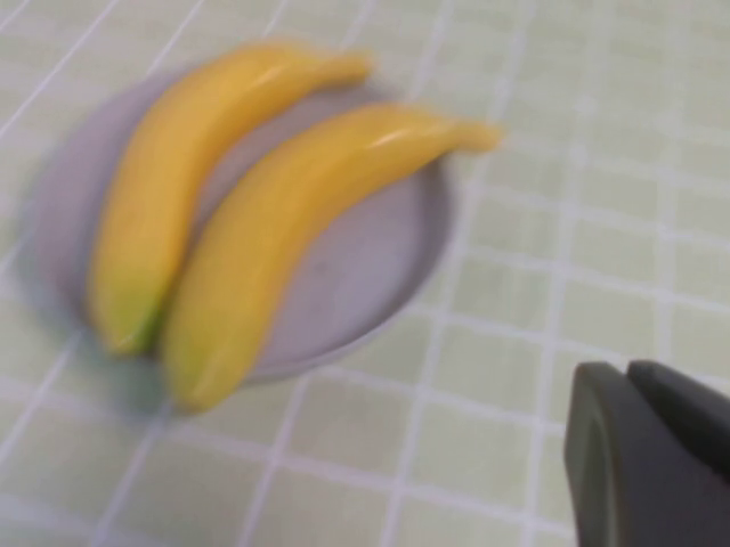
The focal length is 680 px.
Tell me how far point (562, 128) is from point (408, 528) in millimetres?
260

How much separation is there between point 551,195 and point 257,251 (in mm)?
179

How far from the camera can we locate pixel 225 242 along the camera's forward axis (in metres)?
0.266

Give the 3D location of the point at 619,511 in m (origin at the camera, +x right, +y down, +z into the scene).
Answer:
(0.028, 0.024, 0.073)

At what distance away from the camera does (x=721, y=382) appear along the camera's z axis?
30.5 centimetres

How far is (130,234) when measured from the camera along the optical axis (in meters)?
0.269

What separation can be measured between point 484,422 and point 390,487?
4.9 cm

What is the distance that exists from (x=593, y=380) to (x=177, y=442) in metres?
0.189

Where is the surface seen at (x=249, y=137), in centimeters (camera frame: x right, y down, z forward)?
(-5.6, -7.6, 36.1)

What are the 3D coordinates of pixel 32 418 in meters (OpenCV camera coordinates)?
(-0.120, 0.051, 0.258)

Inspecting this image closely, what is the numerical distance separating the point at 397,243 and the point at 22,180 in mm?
179

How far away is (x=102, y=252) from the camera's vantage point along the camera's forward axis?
0.267 metres

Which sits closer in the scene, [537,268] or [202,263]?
[202,263]

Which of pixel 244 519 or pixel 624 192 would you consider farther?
pixel 624 192

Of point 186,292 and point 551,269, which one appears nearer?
point 186,292

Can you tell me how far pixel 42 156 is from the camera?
336mm

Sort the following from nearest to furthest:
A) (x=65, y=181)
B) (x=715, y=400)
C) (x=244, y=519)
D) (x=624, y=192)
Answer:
(x=715, y=400), (x=244, y=519), (x=65, y=181), (x=624, y=192)

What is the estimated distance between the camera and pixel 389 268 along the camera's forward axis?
1.052 ft

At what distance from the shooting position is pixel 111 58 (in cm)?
38.8

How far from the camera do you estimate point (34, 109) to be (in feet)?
1.163

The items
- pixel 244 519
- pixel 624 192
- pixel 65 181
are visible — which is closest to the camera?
pixel 244 519

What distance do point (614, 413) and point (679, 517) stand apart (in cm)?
2.6

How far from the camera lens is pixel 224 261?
0.850 feet
